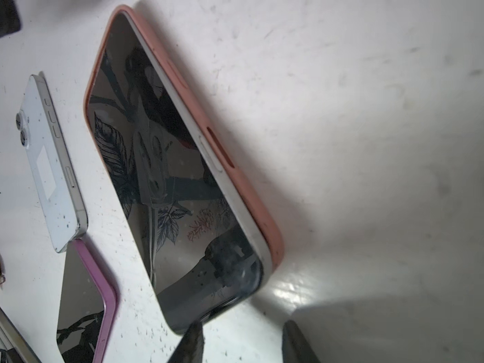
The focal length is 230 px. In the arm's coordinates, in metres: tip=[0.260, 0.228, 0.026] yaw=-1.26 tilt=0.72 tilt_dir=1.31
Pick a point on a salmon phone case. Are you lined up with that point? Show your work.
Salmon phone case: at (249, 198)
Where the gripper would land if lowered vertically: (257, 318)
Offset right in the picture ≈ 0.003 m
Offset up in the picture ≈ 0.052 m
Picture right, in the arm's axes = (cos(yaw), sin(yaw)) = (cos(-1.26), sin(-1.26)) = (0.306, -0.952)
Picture up, in the arm's axes = (-sin(yaw), cos(yaw)) = (0.952, 0.306)
Move = offset right * picture right + offset up * picture up = 0.003 * (0.306, -0.952) + 0.052 * (0.952, 0.306) = (0.050, 0.013) m
New position = tip + move = (0.260, 0.228) + (0.050, 0.013) = (0.310, 0.241) m
Distance to move = sqrt(0.050^2 + 0.013^2) = 0.052 m
Lined up (within 0.02 m)? 0.052 >= 0.02, so no
